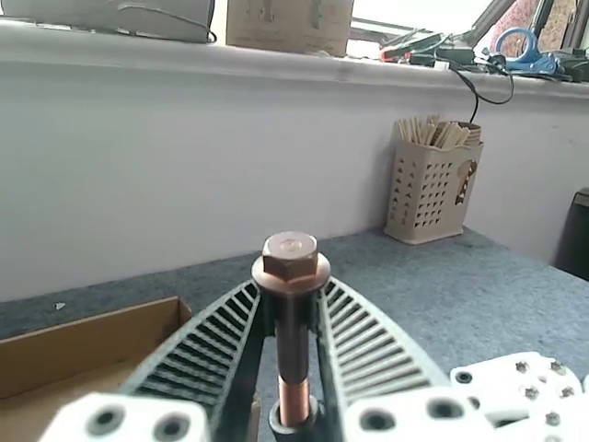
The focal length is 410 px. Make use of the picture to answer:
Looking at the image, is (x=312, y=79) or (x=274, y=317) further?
(x=312, y=79)

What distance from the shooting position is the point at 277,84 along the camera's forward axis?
1.701ft

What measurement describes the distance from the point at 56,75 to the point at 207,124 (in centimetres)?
15.8

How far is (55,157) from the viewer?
0.419 meters

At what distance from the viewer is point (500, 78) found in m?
0.720

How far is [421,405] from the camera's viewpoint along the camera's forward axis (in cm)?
7.5

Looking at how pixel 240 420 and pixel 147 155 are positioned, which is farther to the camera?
pixel 147 155

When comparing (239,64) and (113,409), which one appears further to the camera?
(239,64)

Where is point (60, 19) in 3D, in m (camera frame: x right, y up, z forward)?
(-0.205, 0.176, 0.363)

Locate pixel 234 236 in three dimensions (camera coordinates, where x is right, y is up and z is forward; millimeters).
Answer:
(-83, -21, 571)

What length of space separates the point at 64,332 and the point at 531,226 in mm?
999

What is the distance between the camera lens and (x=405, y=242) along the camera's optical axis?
0.687 m

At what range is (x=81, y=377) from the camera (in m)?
0.354

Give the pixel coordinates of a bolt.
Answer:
(289, 313)

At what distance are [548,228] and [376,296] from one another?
75.1 cm

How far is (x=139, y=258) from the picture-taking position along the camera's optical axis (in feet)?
1.667

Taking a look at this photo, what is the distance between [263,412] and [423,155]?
43.8 cm

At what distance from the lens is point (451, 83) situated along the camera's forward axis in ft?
2.161
